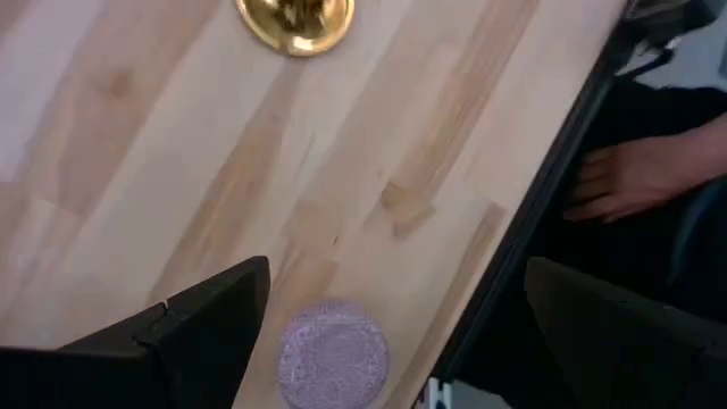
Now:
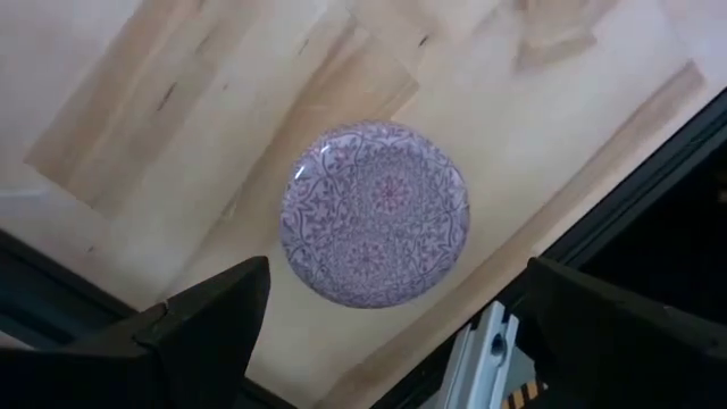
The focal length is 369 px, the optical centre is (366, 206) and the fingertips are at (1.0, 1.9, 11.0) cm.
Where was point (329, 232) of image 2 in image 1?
[310, 382]
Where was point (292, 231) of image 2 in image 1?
[288, 388]
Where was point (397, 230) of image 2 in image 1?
[348, 367]
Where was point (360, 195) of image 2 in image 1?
[322, 355]
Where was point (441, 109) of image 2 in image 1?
[356, 276]
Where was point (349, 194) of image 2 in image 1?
[316, 357]
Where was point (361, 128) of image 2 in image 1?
[313, 319]
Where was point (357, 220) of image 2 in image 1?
[324, 370]
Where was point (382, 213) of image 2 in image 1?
[337, 361]
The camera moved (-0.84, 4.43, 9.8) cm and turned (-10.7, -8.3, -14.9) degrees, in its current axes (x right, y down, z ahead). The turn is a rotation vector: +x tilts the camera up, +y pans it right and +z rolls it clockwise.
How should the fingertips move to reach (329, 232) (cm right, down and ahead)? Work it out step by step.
Match in image 1: (310, 382)
Lens distortion: small
Corrected for the turn = (310, 382) rotated by (10.7, 8.3, 14.9) degrees = (334, 290)
Shift in y = 290 - 232 = 58 px
Pixels from centre = 290 - 206 = 84 px
Depth = (focal length * move down - pixels from centre * move ahead) / shift = (369 * 4.43 - 84 * 9.8) / 58 = (1634.67 - 823.2) / 58 = 811.47 / 58 = 14.0 cm
Right of the camera = (x - centre x) * depth / focal length = (329 - 366) * 14.0 / 369 = -1.4 cm
Down from the camera = (y - centre y) * depth / focal length = (232 - 206) * 14.0 / 369 = 1.0 cm
From the fingertips = (right, down, depth) - fingertips = (-1.4, 1.0, 14.0) - (1.0, 1.9, 11.0) = (-2.4, -0.9, 3.0) cm
If I closed now, would that point be between the fingertips? no
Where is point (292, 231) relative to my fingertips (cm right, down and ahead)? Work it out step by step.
Match in image 1: (288, 388)
Lens distortion: small
Corrected for the turn = (288, 388) rotated by (10.7, 8.3, 14.9) degrees = (314, 289)
Shift in y = 289 - 231 = 58 px
Pixels from centre = 289 - 206 = 83 px
Depth = (focal length * move down - pixels from centre * move ahead) / shift = (369 * 4.43 - 83 * 9.8) / 58 = (1634.67 - 813.4) / 58 = 821.27 / 58 = 14.2 cm
Right of the camera = (x - centre x) * depth / focal length = (292 - 366) * 14.2 / 369 = -2.8 cm
Down from the camera = (y - centre y) * depth / focal length = (231 - 206) * 14.2 / 369 = 1.0 cm
From the fingertips = (right, down, depth) - fingertips = (-2.8, 1.0, 14.2) - (1.0, 1.9, 11.0) = (-3.8, -0.9, 3.2) cm
If I closed now, would that point be between the fingertips? no
